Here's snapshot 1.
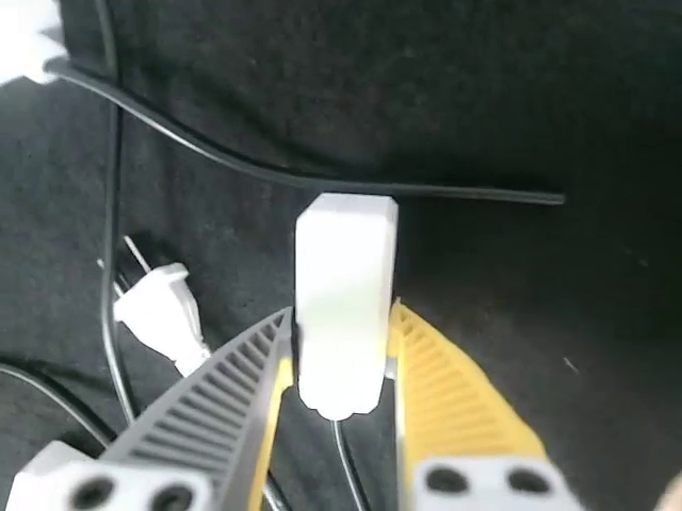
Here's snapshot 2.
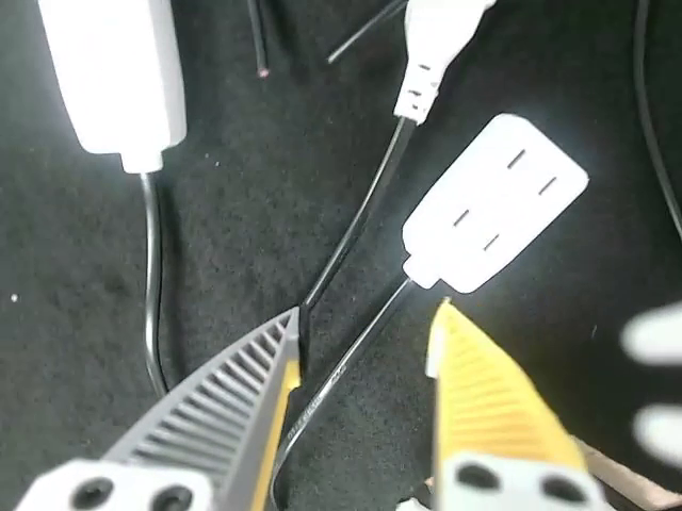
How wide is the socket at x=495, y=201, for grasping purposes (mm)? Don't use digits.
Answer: thirty-two millimetres
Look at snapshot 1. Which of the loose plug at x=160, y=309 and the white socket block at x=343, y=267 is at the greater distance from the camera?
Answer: the loose plug
